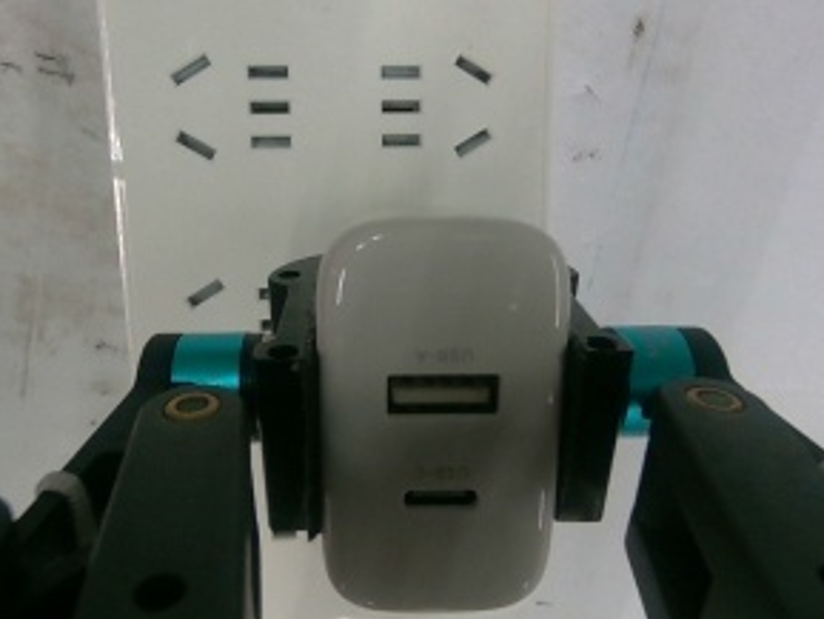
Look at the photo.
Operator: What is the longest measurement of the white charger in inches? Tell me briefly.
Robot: 2.1 in end to end.
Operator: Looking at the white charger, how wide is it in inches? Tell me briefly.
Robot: Roughly 1.2 in.
